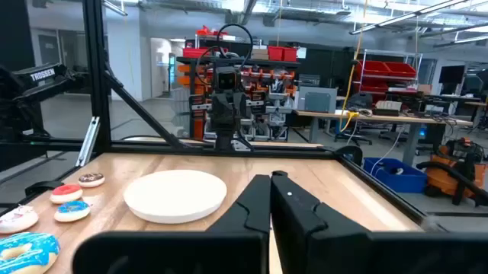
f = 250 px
### Which horizontal direction in the frame leads the blue-sprinkled donut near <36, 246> to the white round plate near <171, 196>?
Right

### In this image, which way should the gripper move vertically to get farther from the white round plate near <171, 196>? Answer up or down.
Up

### The blue-sprinkled donut is fixed. To meet it, should the white round plate near <171, 196> go farther from the camera or closer to the camera? Reply with one of those two words.
Closer

